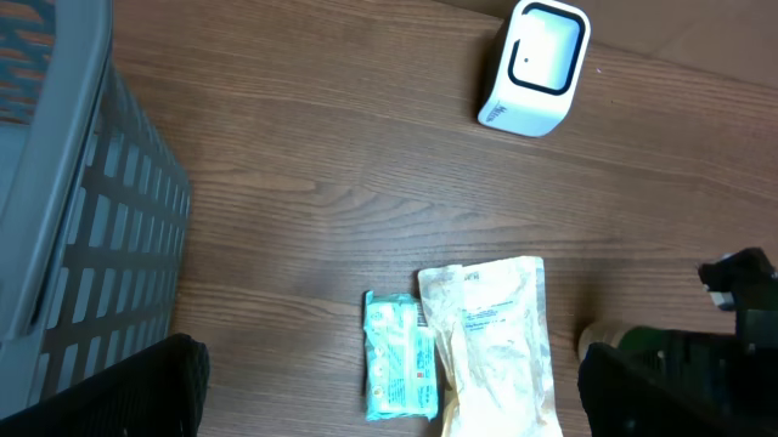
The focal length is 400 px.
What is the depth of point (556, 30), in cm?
41.4
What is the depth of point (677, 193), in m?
0.507
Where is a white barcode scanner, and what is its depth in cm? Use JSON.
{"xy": [541, 40], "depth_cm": 41.4}
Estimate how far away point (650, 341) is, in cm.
32.8
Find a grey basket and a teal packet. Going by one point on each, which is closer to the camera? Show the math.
Grey basket: pixel (95, 189), depth ≈ 18.4 cm
Teal packet: pixel (401, 386), depth ≈ 38.7 cm
Compare the depths: 18.4 < 38.7
Closer: grey basket
